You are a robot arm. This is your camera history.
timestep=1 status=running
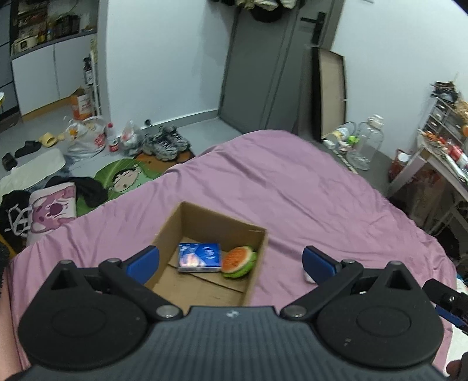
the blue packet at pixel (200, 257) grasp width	0.073 m
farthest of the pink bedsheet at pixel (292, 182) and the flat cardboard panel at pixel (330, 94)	The flat cardboard panel
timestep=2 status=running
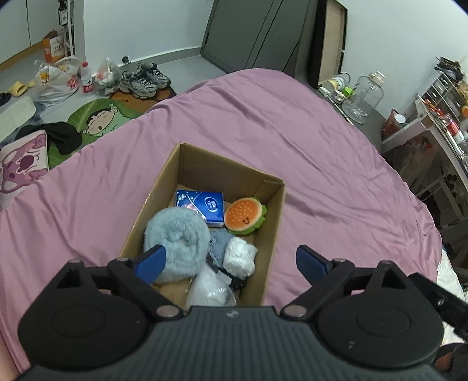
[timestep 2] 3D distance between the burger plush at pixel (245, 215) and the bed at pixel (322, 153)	0.299 m
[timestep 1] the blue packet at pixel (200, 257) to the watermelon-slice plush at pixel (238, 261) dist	0.067 m
